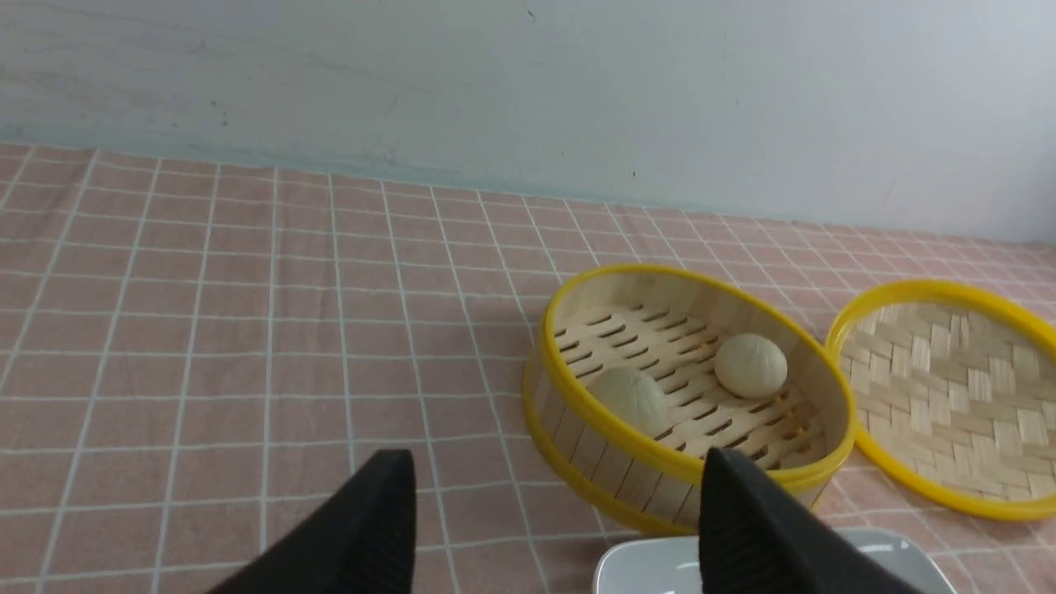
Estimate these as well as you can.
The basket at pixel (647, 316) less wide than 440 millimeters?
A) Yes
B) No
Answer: A
